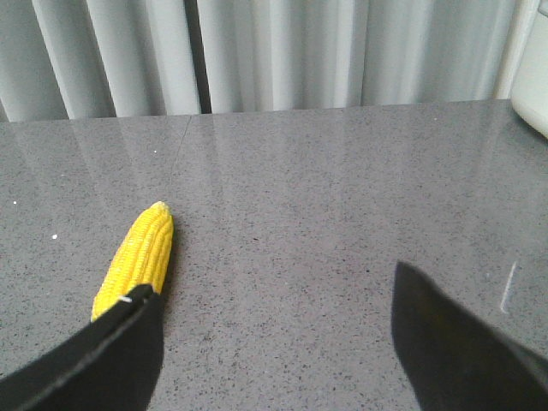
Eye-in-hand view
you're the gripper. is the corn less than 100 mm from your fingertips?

no

